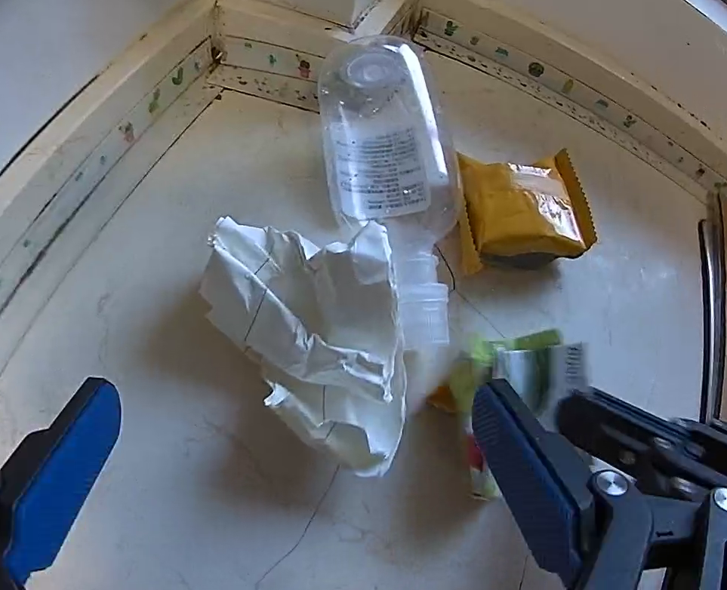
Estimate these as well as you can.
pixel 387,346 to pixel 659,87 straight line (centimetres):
27.9
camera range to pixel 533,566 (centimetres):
16.1
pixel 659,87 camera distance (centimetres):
25.7
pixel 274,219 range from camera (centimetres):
20.3
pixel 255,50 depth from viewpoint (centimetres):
22.6
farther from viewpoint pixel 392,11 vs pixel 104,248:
pixel 392,11
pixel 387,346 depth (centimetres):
15.7
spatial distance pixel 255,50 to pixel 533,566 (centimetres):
28.7
